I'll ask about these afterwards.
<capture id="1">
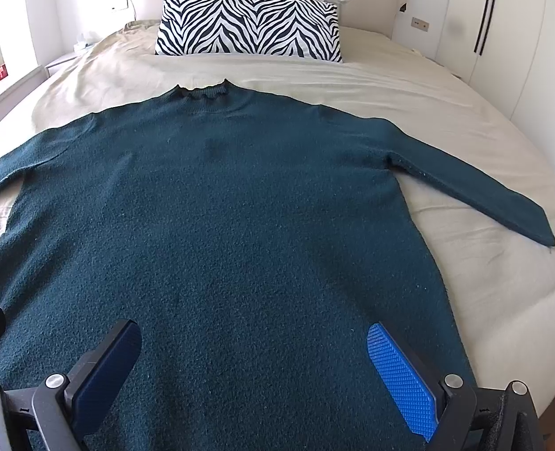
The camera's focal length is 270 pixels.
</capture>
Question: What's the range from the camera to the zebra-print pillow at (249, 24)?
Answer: 602 mm

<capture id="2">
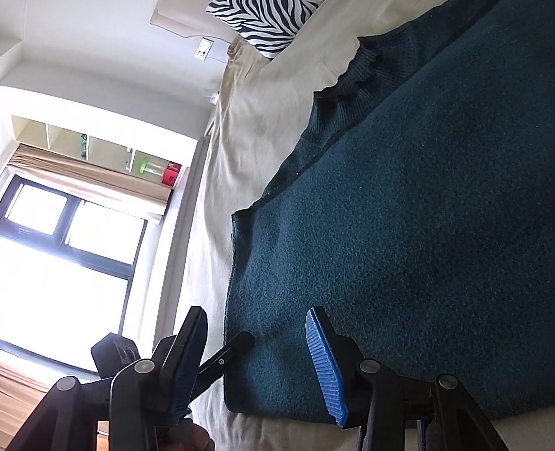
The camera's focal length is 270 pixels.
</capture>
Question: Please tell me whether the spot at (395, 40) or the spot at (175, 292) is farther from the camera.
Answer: the spot at (175, 292)

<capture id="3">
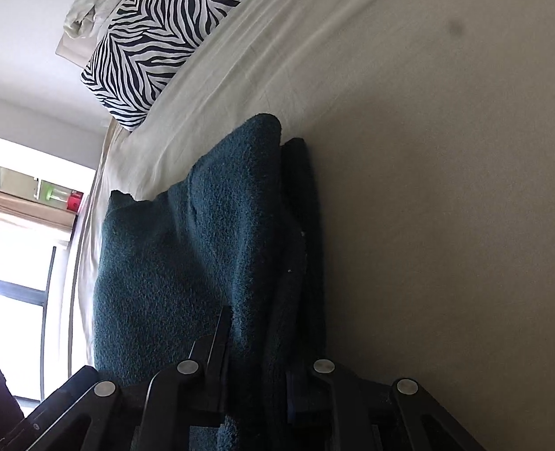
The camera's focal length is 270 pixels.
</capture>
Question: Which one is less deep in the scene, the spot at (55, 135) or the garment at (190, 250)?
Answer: the garment at (190, 250)

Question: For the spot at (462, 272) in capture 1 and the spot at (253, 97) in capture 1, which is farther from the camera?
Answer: the spot at (253, 97) in capture 1

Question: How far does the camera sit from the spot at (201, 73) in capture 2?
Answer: 1802 mm

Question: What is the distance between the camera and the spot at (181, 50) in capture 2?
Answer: 1602 mm

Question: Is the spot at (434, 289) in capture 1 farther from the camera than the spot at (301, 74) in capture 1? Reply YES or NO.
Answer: NO

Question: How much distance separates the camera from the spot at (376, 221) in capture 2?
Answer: 173 mm

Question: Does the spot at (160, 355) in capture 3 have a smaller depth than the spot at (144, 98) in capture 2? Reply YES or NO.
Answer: YES

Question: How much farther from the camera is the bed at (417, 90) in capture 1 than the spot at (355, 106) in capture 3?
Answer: 445 mm

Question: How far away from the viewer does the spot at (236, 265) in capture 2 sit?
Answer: 344 mm

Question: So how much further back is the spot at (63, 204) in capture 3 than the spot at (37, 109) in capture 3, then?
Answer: 549 mm

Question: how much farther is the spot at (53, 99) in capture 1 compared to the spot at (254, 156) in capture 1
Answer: 124 mm

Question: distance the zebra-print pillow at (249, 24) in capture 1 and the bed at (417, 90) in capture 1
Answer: 475 mm

